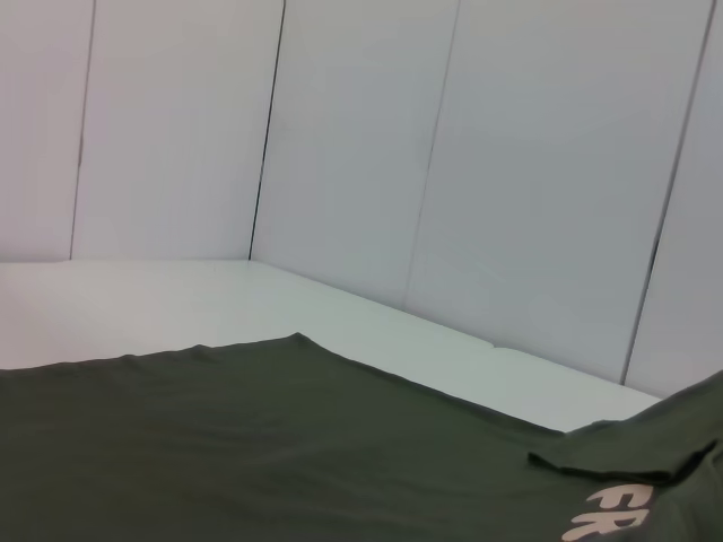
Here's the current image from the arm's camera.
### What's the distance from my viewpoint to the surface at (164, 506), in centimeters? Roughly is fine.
45 centimeters

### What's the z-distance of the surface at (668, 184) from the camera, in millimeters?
897 millimeters

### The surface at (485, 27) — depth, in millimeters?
1056 millimeters

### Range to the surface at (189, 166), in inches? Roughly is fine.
49 inches

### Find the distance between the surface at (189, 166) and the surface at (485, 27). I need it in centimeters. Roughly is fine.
56 centimeters

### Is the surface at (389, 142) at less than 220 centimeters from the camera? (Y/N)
Y

